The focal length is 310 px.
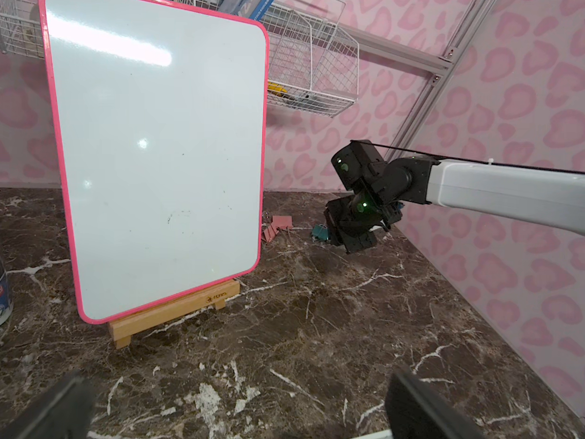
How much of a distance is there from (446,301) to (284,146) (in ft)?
1.612

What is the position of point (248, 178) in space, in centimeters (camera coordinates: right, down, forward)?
(-6.9, -5.7, 46.6)

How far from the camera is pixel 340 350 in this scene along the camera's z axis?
0.541 meters

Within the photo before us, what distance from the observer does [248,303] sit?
531 millimetres

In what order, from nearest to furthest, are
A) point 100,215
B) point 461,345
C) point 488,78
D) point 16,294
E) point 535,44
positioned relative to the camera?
point 100,215, point 16,294, point 461,345, point 535,44, point 488,78

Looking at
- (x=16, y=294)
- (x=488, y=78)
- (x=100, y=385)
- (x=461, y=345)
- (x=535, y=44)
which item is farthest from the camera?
(x=488, y=78)

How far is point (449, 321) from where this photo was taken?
2.326 feet

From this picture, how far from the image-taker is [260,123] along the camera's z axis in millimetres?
459

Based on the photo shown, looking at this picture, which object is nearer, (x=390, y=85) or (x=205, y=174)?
(x=205, y=174)

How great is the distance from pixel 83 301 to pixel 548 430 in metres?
0.734

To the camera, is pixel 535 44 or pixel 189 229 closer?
pixel 189 229

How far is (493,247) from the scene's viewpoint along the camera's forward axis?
0.831m

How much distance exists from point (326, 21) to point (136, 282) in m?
0.553

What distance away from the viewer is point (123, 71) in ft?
1.008

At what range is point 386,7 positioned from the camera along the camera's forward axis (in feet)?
2.272

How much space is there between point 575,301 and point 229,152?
73.3 cm

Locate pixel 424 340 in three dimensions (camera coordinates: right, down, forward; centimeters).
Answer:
(23.3, 20.8, 63.6)

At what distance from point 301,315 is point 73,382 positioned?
50.2 centimetres

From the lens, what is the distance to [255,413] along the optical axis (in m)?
0.412

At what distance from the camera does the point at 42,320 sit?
0.372m

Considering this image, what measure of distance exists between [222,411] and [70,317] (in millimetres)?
236

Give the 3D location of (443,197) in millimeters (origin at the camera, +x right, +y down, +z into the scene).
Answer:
(189, -27, 443)

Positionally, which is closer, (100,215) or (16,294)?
(100,215)
